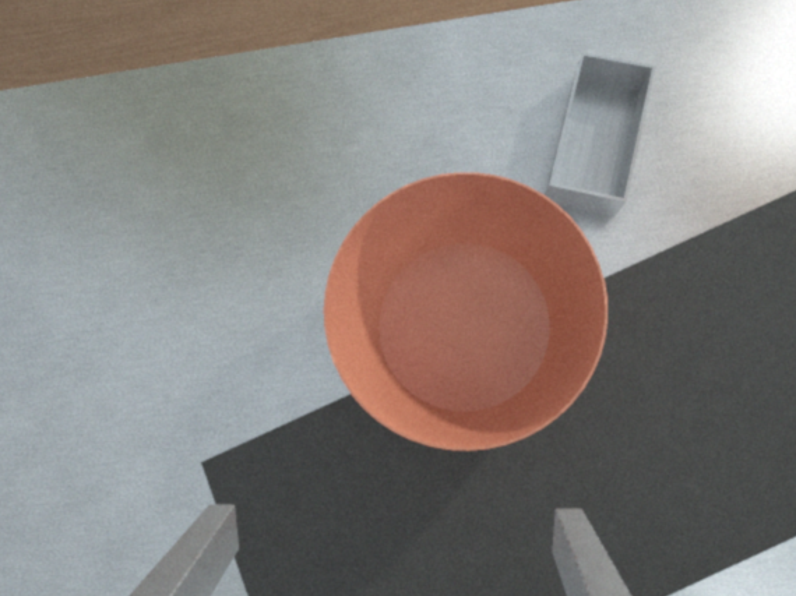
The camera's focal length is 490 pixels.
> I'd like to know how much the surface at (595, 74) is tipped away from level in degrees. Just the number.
89
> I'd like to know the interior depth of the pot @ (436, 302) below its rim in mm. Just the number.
80
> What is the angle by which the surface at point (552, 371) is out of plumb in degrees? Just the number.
26
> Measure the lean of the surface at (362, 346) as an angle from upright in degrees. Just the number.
23
